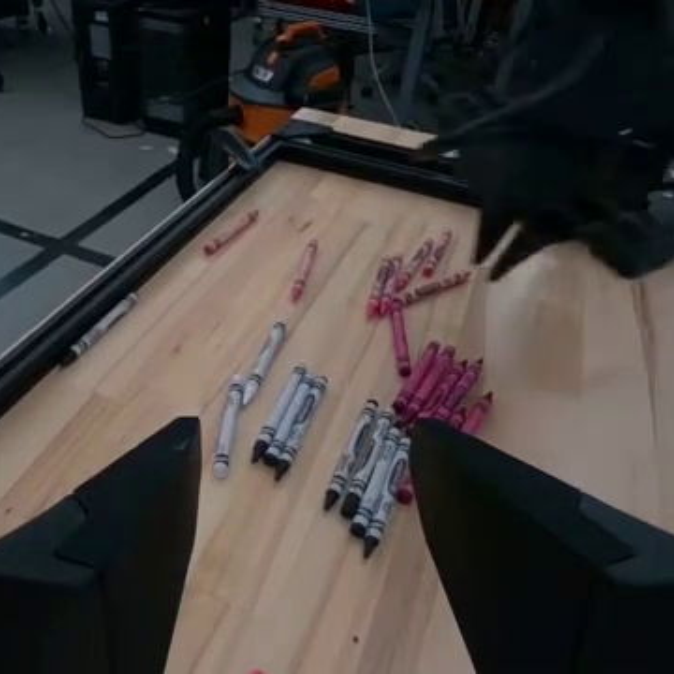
Approaching the magenta crayons near (433,379) to sweep it apart from the grey crayons near (291,412): come at it from the left or right, in camera terms?
1) left
2) right
1
If you walked around to the far side and faced the camera, would the grey crayons near (291,412) be on your left or right relative to the magenta crayons near (433,379)?
1) right
2) left
1
